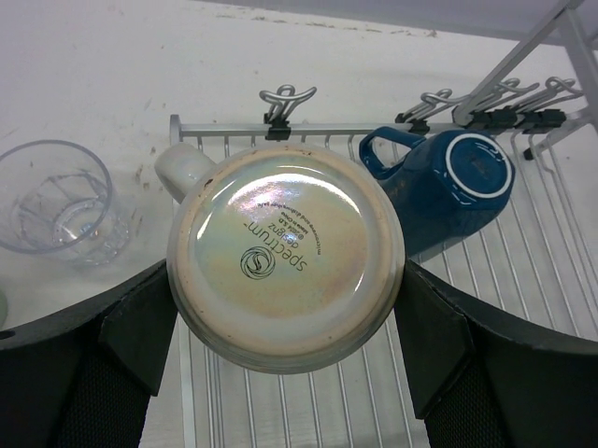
Pulled directly away from the camera, would the dark blue glazed mug located at (x=449, y=187) lead the way ahead of the speckled cream mug located at (x=287, y=246)?
A. no B. yes
Answer:
B.
If the dark blue glazed mug located at (x=449, y=187) were put where the speckled cream mug located at (x=287, y=246) is and the speckled cream mug located at (x=287, y=246) where the dark blue glazed mug located at (x=449, y=187) is, would the speckled cream mug located at (x=287, y=246) be moving away from the camera?
A. yes B. no
Answer:
A.
Suppose the picture is spun 180°: on which side of the speckled cream mug located at (x=287, y=246) does the dark blue glazed mug located at (x=449, y=187) land, right or left?
A. right B. left
Answer:
B.
Tapping the dark blue glazed mug located at (x=449, y=187) on its right side as the camera sees it: will that move the dark blue glazed mug located at (x=449, y=187) away from the speckled cream mug located at (x=287, y=246)?
A. yes B. no
Answer:
B.
